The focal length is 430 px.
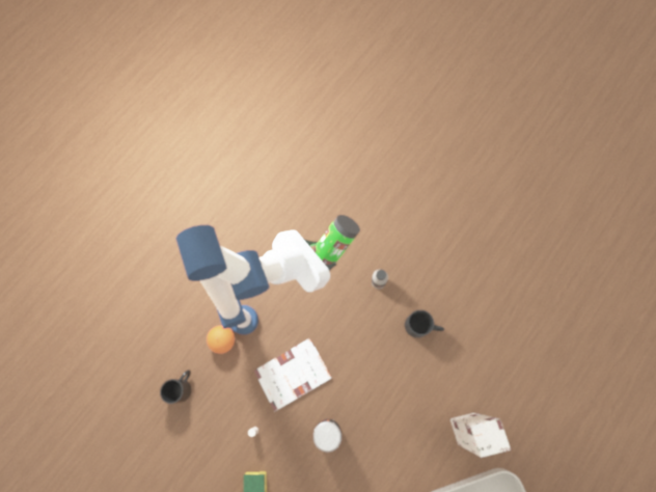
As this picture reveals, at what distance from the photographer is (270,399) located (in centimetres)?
125.5

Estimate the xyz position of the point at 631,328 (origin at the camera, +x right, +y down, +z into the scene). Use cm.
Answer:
(88.4, 24.1, 130.0)

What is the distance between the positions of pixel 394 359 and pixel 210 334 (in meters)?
0.554

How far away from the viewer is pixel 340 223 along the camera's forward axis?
93.4cm

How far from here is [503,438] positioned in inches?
40.44

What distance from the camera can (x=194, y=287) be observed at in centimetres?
137.5

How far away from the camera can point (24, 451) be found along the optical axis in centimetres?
123.9

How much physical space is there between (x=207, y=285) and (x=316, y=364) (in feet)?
1.877

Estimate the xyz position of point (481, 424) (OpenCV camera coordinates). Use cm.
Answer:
(36.2, 42.4, 103.8)

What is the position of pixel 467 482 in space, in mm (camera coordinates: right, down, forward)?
(371, 632, 1161)

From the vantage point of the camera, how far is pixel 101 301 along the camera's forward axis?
1369 mm

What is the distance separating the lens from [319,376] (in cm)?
127.1

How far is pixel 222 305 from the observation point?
98.0cm

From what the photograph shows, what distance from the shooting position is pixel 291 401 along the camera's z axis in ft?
4.107

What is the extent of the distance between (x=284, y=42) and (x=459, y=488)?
5.203 feet
